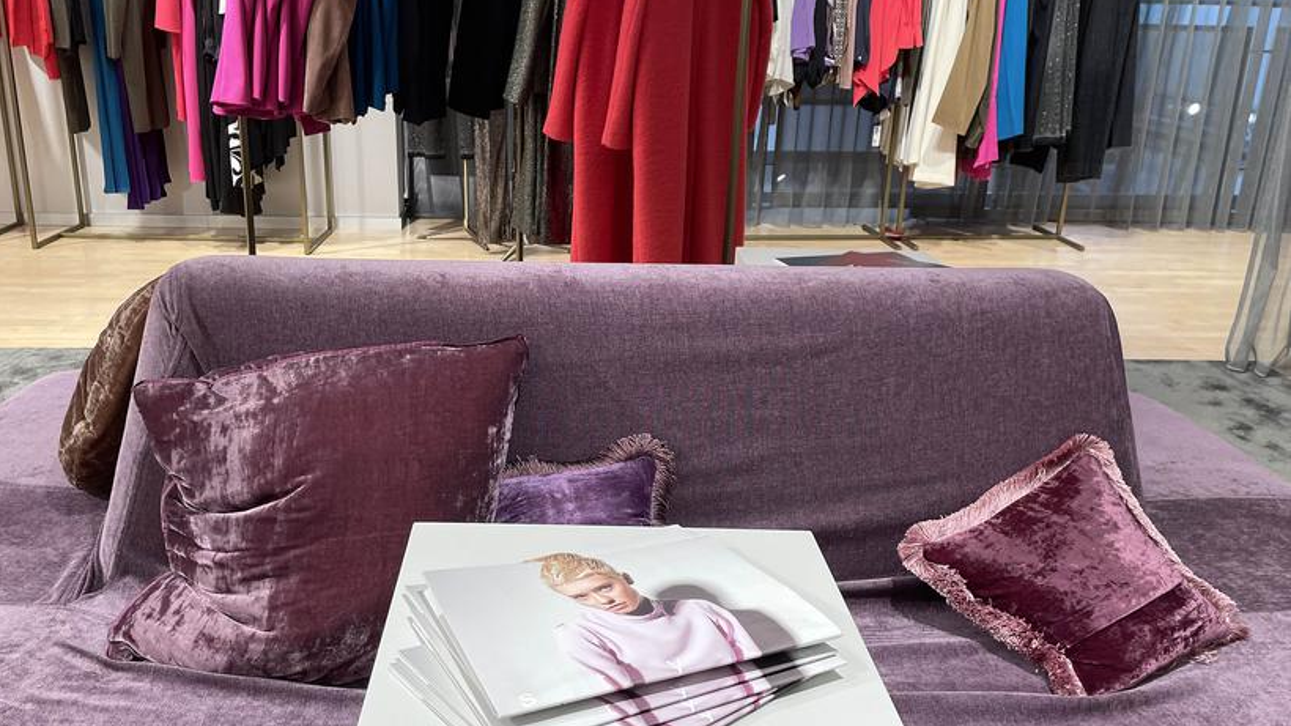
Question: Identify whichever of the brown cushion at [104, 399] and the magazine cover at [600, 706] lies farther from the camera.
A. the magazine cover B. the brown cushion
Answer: B. the brown cushion

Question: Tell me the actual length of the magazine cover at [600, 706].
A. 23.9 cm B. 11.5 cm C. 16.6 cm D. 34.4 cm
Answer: D. 34.4 cm

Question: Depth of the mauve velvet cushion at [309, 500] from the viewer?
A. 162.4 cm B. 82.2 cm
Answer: A. 162.4 cm

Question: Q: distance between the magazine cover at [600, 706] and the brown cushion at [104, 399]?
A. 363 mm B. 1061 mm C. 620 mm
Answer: B. 1061 mm

